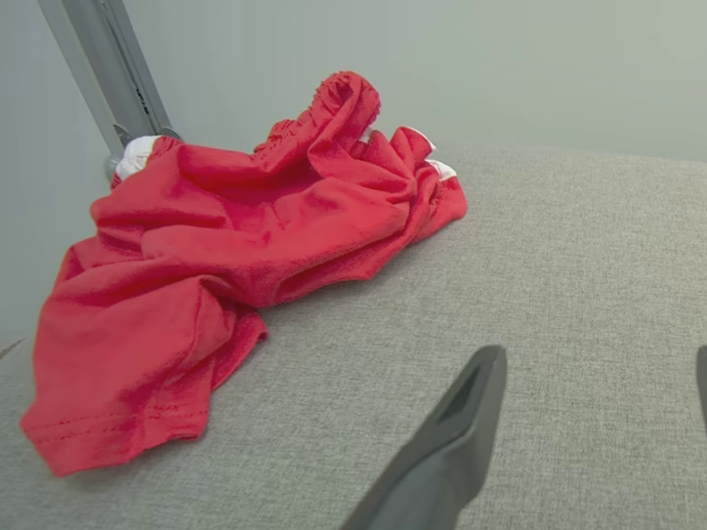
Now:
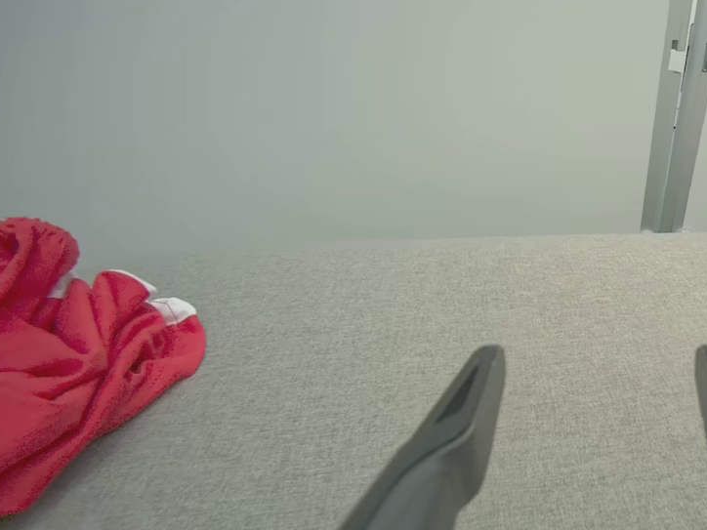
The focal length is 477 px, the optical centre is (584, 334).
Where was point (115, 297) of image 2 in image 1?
[411, 147]
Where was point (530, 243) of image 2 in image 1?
out of view
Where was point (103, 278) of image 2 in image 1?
[402, 132]
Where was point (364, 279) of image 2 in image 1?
[577, 172]
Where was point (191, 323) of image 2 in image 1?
[453, 182]
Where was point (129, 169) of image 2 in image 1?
[351, 67]
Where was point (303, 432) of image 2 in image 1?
[556, 268]
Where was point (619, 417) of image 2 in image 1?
out of view
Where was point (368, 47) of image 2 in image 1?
out of view
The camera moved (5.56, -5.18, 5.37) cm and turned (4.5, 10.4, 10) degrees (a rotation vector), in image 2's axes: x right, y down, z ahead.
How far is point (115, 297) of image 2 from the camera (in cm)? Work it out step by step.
In image 1: (411, 147)
Lens distortion: too large to triangulate
Depth ≈ 22.9 cm
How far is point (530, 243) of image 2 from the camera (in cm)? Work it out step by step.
In image 1: out of view, so can't triangulate
Depth ≈ 39.4 cm
